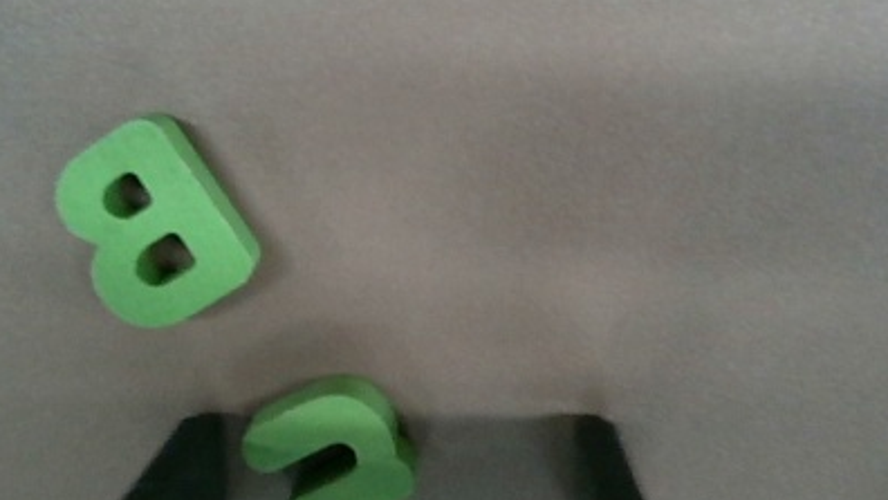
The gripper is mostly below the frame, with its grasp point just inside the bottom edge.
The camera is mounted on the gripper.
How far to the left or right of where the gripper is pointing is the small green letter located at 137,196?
41 mm to the left
